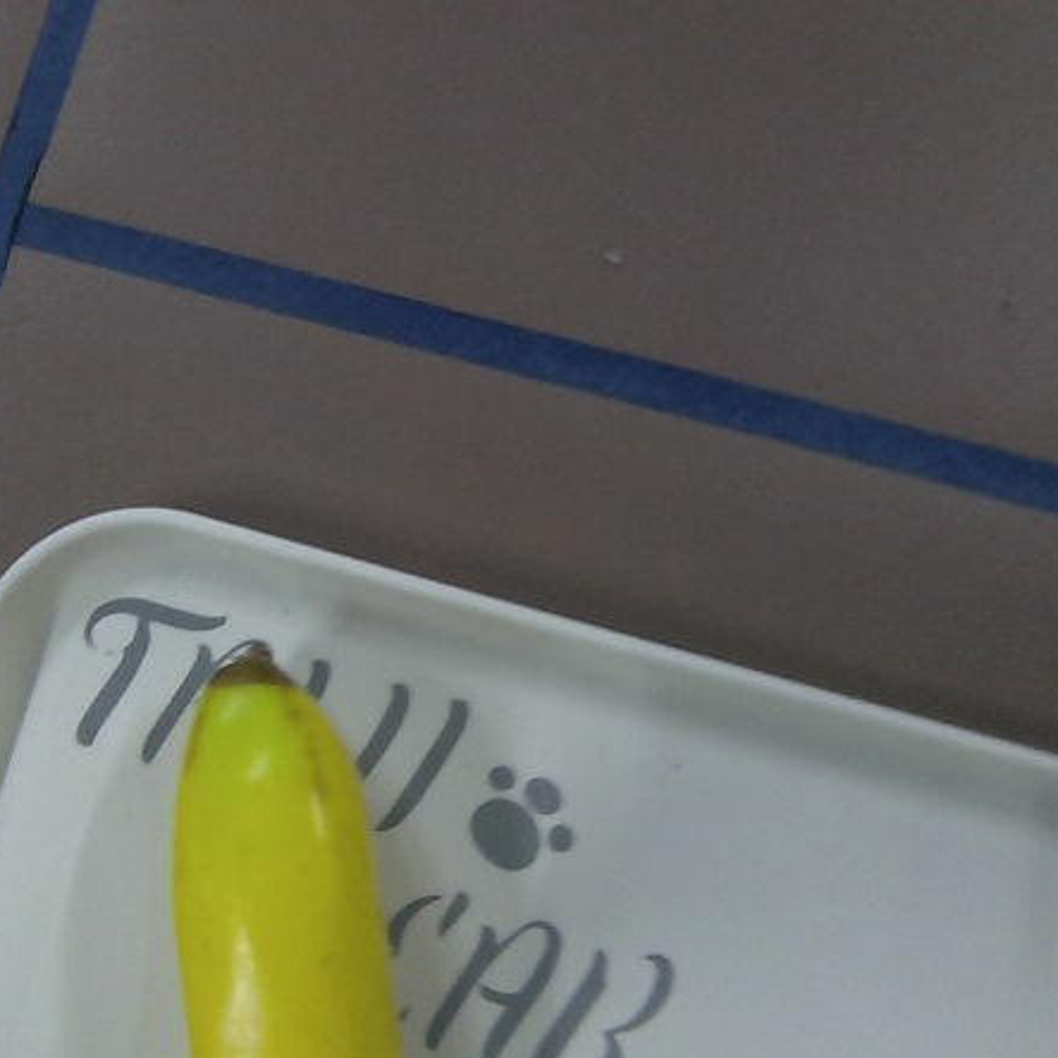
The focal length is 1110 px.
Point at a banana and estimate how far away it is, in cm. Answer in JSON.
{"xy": [275, 896], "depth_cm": 18.2}
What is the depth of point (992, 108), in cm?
22.6
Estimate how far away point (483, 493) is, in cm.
22.3
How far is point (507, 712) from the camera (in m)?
0.216
